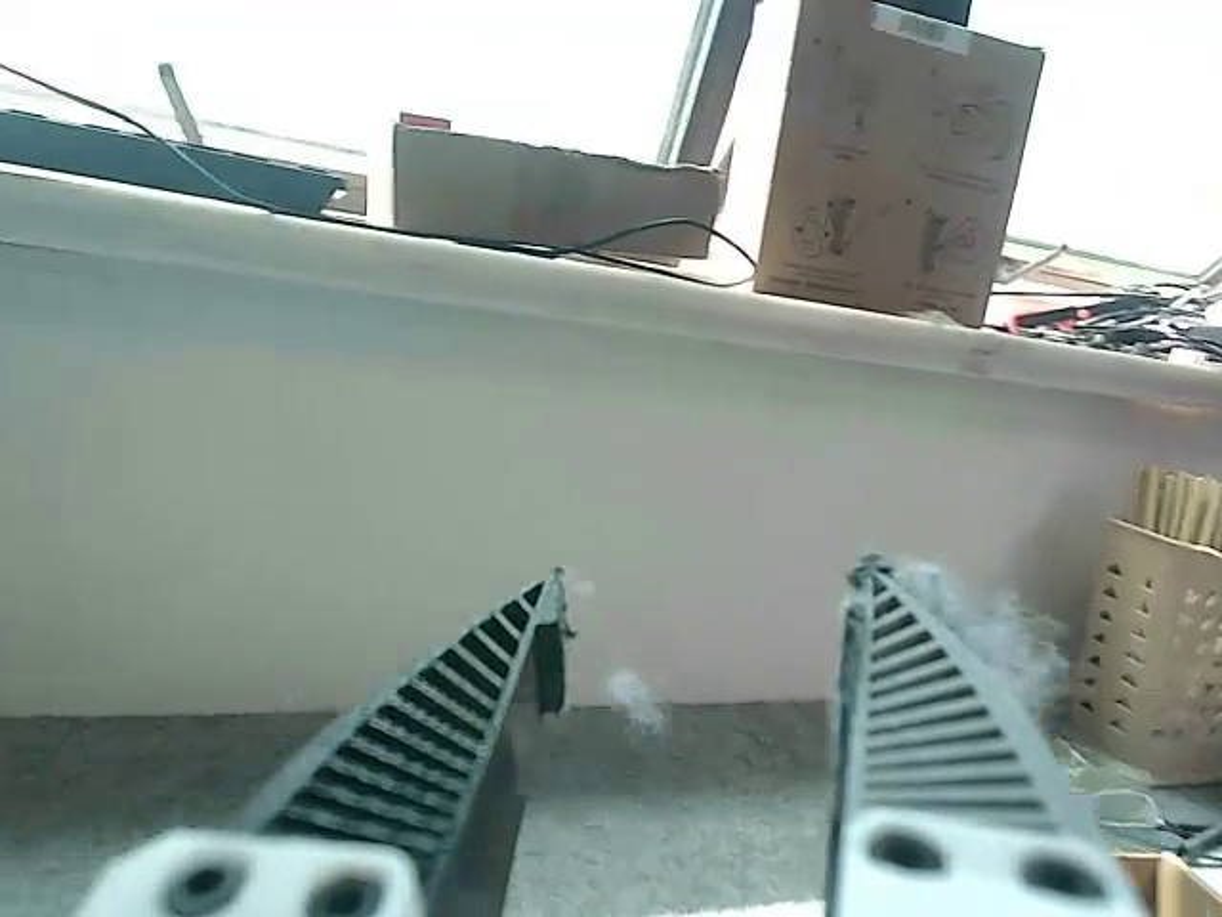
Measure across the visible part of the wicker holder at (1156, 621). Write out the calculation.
Real size ≈ 15.6 cm
Edge pixels: (1144, 528), (1144, 770)
Size in pixels = 770 − 528 = 242 px
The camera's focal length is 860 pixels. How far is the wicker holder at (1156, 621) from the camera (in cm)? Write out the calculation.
Depth = focal length × real size / size in pixels = 860 × 15.6 / 242 = 55.4 cm
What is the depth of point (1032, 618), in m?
0.641
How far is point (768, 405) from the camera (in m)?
0.528
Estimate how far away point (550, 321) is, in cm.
47.1
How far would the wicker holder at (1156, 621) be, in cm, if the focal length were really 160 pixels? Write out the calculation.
Depth = focal length × real size / size in pixels = 160 × 15.6 / 242 = 10.3 cm
